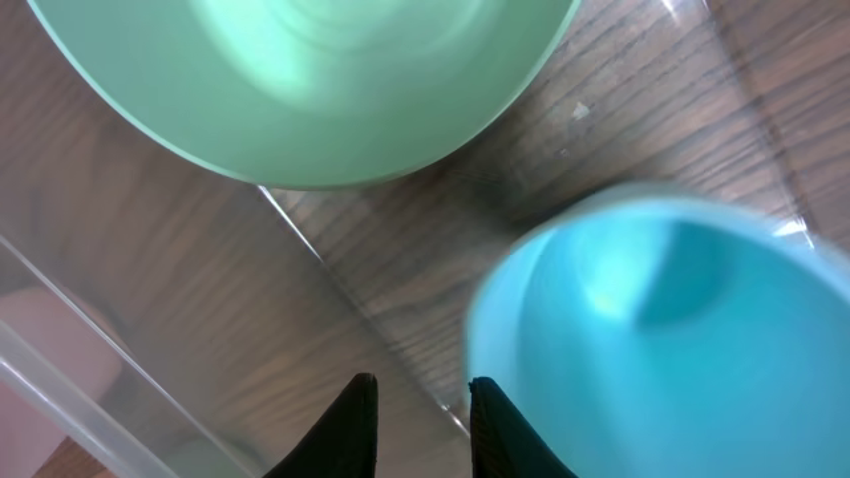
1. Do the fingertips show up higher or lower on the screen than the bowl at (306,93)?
Lower
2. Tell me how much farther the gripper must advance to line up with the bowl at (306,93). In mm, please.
~69 millimeters
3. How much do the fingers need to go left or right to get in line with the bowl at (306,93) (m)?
Left: 0.037 meters
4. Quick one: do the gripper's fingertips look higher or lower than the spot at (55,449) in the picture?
Higher
